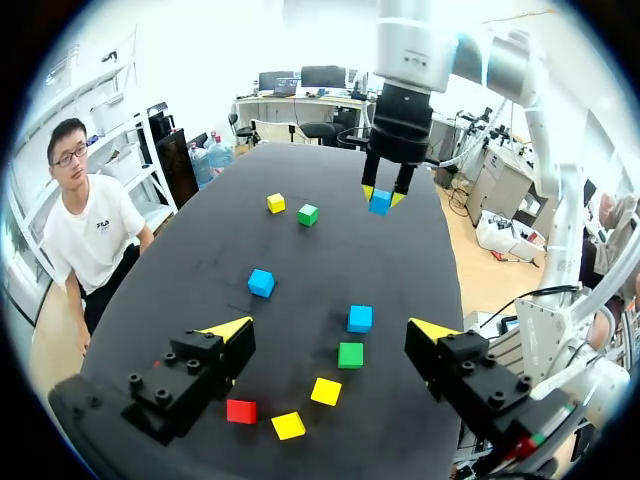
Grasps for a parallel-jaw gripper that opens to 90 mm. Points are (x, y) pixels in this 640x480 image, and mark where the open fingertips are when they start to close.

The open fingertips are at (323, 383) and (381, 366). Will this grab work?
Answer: No

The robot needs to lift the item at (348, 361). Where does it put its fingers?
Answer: [[329, 357], [367, 357]]

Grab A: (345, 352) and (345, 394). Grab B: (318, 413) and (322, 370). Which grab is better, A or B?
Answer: B

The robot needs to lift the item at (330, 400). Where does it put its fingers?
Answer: [[306, 386], [344, 397]]

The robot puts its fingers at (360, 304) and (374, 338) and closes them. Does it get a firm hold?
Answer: Yes

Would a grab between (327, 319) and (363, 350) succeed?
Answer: No

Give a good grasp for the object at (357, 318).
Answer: [[339, 319], [375, 323]]

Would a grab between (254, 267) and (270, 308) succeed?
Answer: Yes

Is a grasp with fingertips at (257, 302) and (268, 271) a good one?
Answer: Yes

